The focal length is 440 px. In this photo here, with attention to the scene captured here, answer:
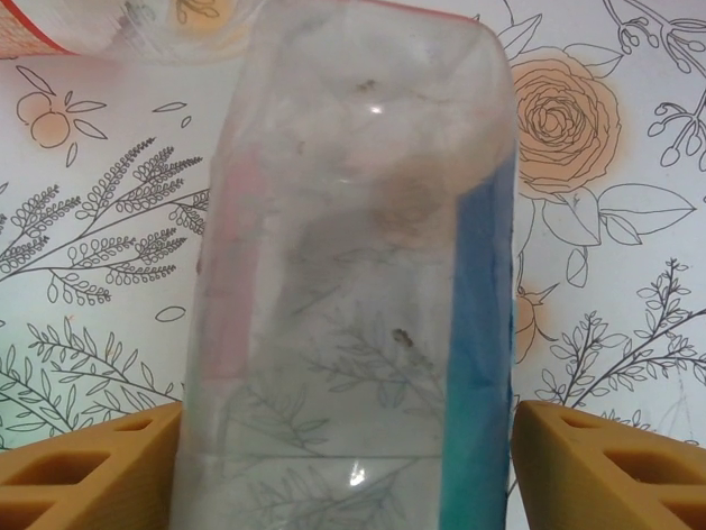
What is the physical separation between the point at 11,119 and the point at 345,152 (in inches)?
4.18

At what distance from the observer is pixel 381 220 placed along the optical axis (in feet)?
0.242

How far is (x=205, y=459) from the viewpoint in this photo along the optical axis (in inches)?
2.76

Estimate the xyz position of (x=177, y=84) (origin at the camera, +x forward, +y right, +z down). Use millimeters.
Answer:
(121, -48, -50)

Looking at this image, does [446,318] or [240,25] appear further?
[240,25]

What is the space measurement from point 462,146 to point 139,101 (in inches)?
3.66

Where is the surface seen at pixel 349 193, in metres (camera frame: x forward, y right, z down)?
(0.074, -0.001, -0.012)

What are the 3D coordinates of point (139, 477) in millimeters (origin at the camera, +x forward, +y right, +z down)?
(70, -34, 34)

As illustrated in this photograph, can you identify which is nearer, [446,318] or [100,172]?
[446,318]

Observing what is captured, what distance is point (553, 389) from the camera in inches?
4.49

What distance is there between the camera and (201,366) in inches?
2.85

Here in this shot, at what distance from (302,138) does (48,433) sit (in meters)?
0.104

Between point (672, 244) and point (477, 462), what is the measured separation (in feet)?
0.293

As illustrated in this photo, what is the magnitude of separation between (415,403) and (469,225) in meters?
0.029

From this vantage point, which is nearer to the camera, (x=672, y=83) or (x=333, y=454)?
(x=333, y=454)

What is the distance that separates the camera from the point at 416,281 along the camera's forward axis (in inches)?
2.84

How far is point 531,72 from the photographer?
12.1 cm

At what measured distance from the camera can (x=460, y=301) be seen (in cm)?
6.9

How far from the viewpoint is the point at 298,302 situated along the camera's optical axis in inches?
2.82

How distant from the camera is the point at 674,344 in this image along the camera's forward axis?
115 mm
